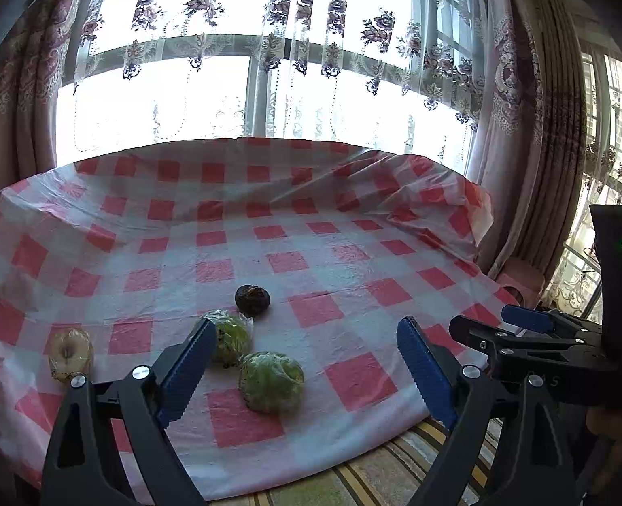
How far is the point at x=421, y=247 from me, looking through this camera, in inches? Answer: 19.4 in
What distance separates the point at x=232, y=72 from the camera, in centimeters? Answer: 59.7 cm
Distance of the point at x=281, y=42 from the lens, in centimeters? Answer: 53.1 cm
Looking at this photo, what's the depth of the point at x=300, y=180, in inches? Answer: 24.7 in
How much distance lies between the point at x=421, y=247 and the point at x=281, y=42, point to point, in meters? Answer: 0.679 m
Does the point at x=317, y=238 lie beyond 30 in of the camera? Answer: nope
